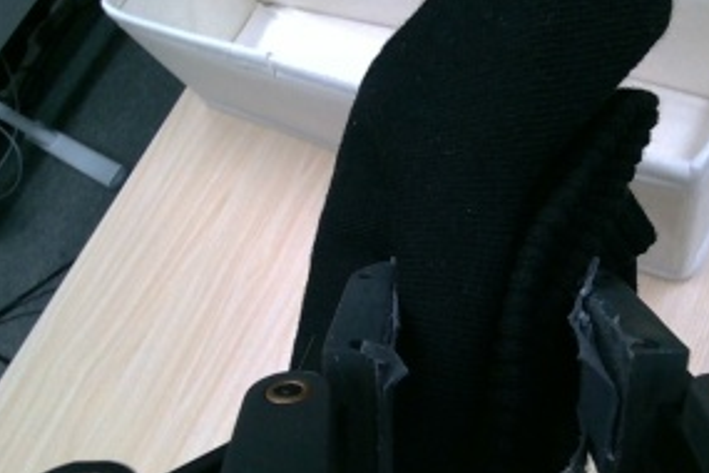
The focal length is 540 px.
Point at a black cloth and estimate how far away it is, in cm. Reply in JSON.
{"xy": [496, 138], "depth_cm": 8.5}
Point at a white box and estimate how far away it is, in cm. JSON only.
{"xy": [284, 75], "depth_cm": 28.6}
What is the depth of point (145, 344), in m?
0.386
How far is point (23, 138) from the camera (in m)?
1.749
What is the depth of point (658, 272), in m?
0.271
